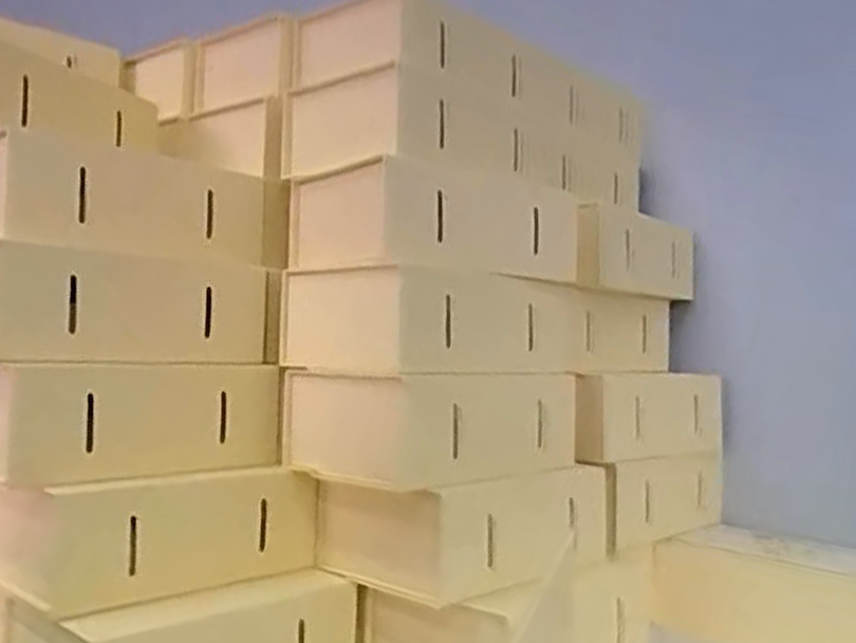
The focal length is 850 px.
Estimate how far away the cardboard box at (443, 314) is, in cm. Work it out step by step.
Edges: (281, 320), (568, 321)
True size ≈ 18.7 cm
Size in the image = sqrt((568 - 281)^2 + (321 - 320)^2) = 287 px
Distance from the camera = focal length * true size / size in the image = 850 * 18.7 / 287 = 55.4 cm
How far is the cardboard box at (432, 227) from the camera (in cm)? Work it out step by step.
Edges: (290, 211), (577, 224)
True size ≈ 19.0 cm
Size in the image = sqrt((577 - 290)^2 + (224 - 211)^2) = 287 px
Distance from the camera = focal length * true size / size in the image = 850 * 19.0 / 287 = 56.3 cm
